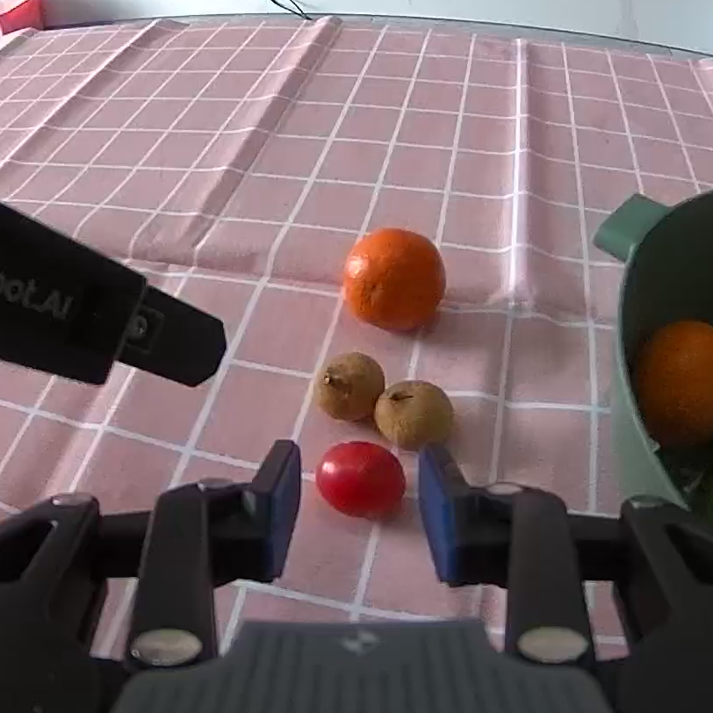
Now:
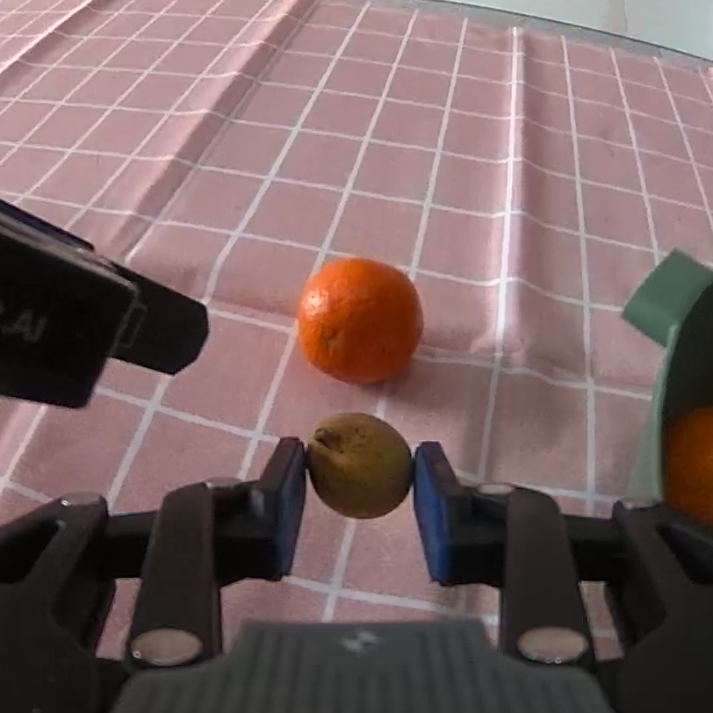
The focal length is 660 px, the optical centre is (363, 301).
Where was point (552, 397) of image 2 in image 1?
[559, 334]
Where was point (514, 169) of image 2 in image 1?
[520, 159]
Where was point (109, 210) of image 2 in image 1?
[176, 213]
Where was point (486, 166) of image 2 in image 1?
[496, 158]
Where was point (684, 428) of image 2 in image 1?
[657, 338]
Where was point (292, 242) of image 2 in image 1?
[335, 228]
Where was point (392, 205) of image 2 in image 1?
[418, 195]
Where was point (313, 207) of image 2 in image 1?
[350, 200]
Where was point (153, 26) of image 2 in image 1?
[195, 60]
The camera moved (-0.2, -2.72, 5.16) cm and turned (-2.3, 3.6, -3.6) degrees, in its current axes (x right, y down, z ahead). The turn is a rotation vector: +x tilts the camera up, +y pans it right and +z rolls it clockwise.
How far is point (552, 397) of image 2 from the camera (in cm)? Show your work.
Match in image 1: (559, 334)
Lens distortion: too large to triangulate
Estimated depth ≈ 23.3 cm
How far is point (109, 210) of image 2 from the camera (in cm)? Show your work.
Match in image 1: (176, 213)
Lens distortion: too large to triangulate
Estimated depth ≈ 28.9 cm
